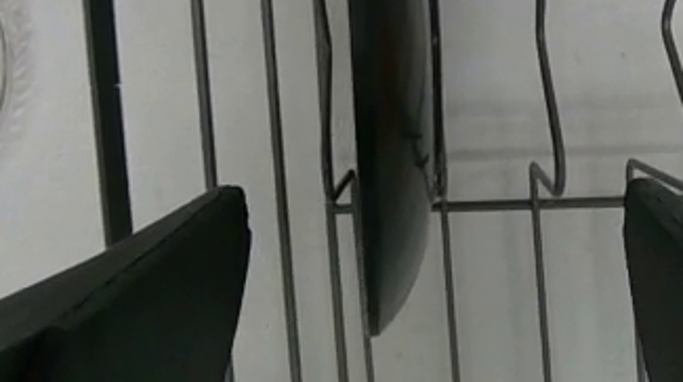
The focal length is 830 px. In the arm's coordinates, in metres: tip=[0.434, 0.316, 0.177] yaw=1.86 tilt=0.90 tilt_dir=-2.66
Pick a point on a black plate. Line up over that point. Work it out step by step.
Black plate: at (381, 66)
Where the gripper would land: (547, 147)
Error right in the image: about -0.013 m
Error up in the image: about 0.025 m
Image right, in the arm's axes = (cos(yaw), sin(yaw)) = (cos(1.86), sin(1.86)) = (-0.285, 0.958)
Image up, in the arm's axes = (-sin(yaw), cos(yaw)) = (-0.958, -0.285)
Move = error right * image right + error up * image up = -0.013 * (-0.285, 0.958) + 0.025 * (-0.958, -0.285) = (-0.020, -0.020) m
New position = tip + move = (0.434, 0.316) + (-0.020, -0.020) = (0.414, 0.296) m
Distance to move = sqrt((-0.020)^2 + (-0.020)^2) = 0.028 m
Lined up to begin with (within 0.02 m)? 0.028 >= 0.02, so no
